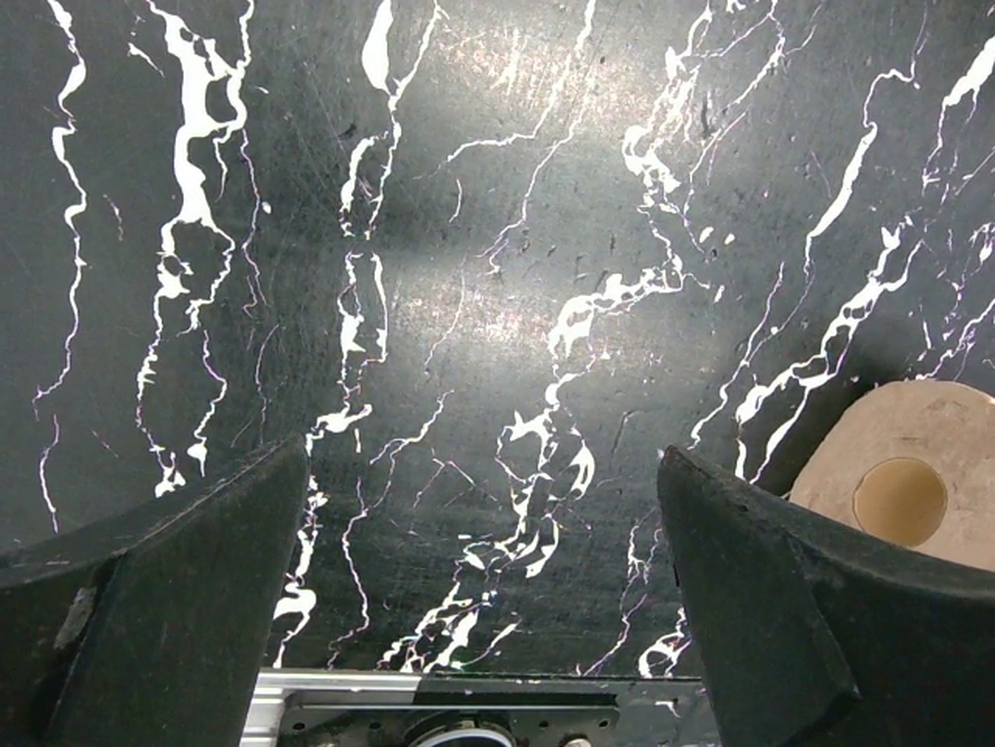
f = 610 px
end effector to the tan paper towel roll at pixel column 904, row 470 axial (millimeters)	69
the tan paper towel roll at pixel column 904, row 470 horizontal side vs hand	right
